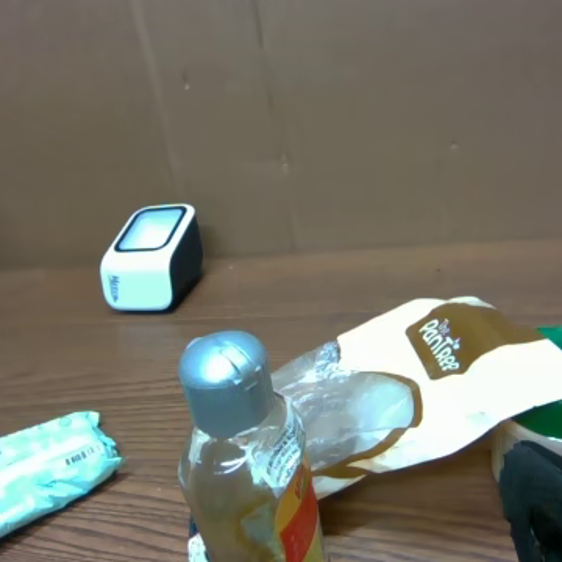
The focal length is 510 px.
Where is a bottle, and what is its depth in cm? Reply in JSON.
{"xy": [242, 467], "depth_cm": 17.6}
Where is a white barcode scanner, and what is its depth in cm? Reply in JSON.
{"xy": [152, 259], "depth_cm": 54.9}
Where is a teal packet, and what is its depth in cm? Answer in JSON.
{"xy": [58, 458], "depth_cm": 34.7}
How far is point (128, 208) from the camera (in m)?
0.698
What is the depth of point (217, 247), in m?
0.686
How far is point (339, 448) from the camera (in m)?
0.277
